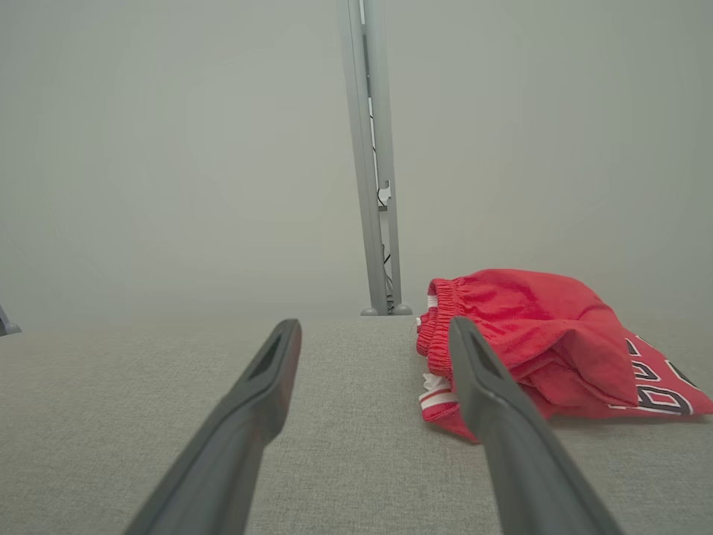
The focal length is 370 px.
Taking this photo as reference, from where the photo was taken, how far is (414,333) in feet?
1.37

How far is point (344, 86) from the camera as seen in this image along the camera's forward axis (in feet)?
2.17

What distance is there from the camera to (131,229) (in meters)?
0.81

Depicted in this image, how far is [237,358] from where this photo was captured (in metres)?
0.40

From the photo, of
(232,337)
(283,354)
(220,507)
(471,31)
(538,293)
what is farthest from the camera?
(471,31)

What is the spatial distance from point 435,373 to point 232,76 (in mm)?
656

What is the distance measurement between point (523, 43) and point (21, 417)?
81.7cm

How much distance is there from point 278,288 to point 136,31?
20.81 inches

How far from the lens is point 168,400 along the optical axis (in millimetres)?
339

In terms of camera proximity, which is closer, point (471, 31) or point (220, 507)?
point (220, 507)

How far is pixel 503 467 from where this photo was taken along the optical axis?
2.57 inches

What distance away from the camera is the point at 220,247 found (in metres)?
0.80

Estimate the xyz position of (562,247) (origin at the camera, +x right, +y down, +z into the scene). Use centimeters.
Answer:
(39.7, -3.8, 69.2)

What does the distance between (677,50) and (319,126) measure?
0.59m

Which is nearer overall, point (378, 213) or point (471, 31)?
point (471, 31)

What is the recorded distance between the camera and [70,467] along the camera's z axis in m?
0.27

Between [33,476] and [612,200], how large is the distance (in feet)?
2.81

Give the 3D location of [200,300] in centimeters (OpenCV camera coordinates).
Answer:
(-35.9, 7.8, 84.6)

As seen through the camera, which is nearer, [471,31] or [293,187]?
[471,31]

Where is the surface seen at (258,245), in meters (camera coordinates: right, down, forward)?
(-0.205, -0.044, 0.782)

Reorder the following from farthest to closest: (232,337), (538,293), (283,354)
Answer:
(232,337), (538,293), (283,354)

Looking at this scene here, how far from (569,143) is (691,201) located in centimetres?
24.8

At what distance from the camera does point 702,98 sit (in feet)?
1.88
